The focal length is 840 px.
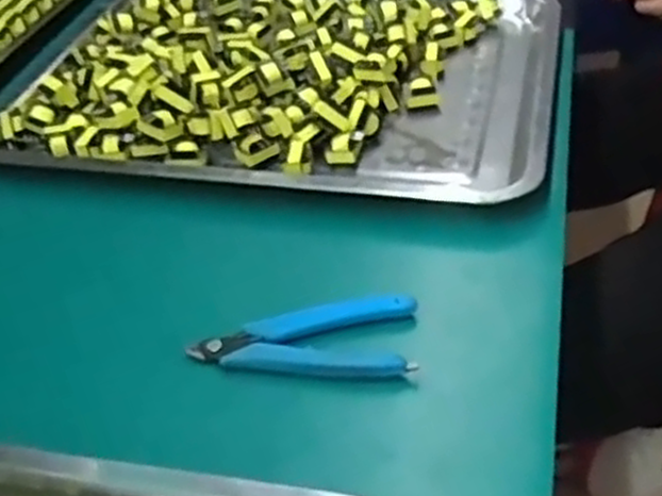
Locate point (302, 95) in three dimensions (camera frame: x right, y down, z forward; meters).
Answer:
(-0.020, -0.111, 0.606)

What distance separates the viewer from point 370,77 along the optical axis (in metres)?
0.598

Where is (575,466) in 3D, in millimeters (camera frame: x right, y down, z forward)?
(332, 297, 1136)

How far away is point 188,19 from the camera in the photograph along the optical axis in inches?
28.59

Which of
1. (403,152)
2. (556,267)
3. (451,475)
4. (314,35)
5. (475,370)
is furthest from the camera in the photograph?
(314,35)

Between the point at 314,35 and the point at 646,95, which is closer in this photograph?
the point at 314,35

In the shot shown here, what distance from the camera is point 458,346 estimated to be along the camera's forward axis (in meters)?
0.430

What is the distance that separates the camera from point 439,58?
64.5 centimetres

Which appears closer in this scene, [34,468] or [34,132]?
[34,468]

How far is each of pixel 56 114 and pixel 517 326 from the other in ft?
1.203

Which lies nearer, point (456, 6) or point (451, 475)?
point (451, 475)

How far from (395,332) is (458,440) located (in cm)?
7.3

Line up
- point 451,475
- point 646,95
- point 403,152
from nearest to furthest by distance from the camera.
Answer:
point 451,475 → point 403,152 → point 646,95

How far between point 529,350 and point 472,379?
0.033 m

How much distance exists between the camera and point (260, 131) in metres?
0.567

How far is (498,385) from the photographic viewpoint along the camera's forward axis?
16.04 inches

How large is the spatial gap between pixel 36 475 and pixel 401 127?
338mm

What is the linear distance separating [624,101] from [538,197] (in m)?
0.543

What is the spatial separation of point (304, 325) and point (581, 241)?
2.063 feet

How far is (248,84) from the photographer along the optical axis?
0.592 meters

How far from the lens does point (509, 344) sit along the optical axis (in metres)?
0.424

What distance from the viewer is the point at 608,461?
1.111 metres

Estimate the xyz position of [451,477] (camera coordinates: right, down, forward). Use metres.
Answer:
(0.054, 0.103, 0.378)
